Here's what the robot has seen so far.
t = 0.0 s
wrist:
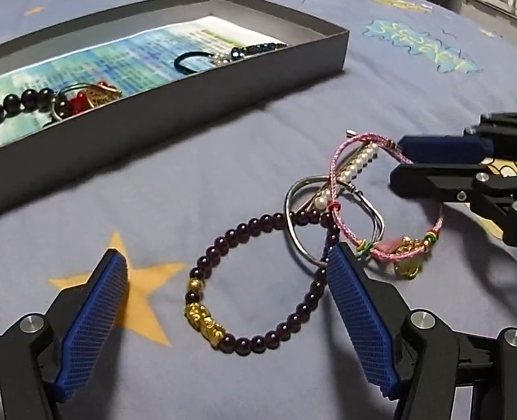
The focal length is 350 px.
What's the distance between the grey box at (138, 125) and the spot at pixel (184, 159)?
About 29 mm
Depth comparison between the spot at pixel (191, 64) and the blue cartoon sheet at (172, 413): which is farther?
The spot at pixel (191, 64)
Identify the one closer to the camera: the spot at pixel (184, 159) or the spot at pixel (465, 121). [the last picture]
The spot at pixel (184, 159)
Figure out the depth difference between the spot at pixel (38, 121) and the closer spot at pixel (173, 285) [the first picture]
About 64 mm
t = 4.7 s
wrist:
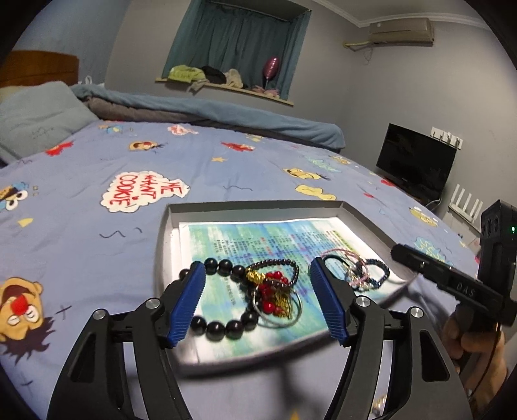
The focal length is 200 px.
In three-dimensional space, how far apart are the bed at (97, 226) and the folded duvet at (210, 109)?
About 973 mm
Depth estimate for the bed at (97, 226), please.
About 192 mm
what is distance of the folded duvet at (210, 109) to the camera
About 966 mm
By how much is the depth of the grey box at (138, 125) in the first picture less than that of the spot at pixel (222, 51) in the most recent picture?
1837 mm
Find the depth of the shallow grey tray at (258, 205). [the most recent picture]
About 277 mm
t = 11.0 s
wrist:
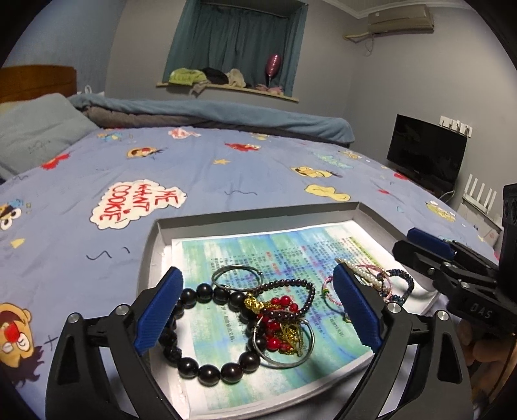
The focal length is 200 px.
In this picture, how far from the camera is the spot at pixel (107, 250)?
About 171 mm
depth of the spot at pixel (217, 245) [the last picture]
About 218 mm
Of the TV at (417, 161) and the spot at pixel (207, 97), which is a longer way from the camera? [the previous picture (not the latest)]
The spot at pixel (207, 97)
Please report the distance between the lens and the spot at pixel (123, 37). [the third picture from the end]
About 297 mm
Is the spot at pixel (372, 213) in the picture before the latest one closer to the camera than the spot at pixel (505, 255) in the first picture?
No
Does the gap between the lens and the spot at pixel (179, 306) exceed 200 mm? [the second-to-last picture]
No
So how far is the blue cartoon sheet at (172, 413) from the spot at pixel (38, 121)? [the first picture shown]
About 196 mm
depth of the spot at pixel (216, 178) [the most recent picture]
About 391 mm
